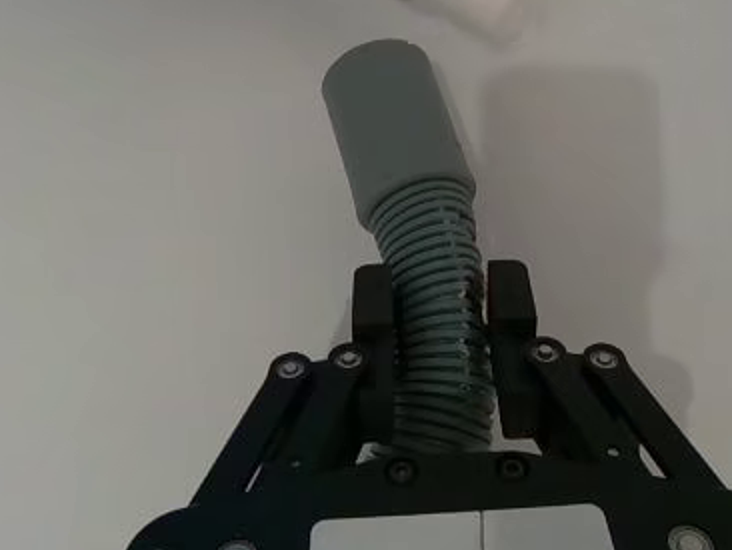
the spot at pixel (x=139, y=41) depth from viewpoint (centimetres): 22.0
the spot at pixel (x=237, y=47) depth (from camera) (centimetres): 21.3
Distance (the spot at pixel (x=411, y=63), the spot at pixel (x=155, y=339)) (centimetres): 8.8
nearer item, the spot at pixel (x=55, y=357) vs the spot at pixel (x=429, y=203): spot at pixel (x=429, y=203)
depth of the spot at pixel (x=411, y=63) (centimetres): 17.7
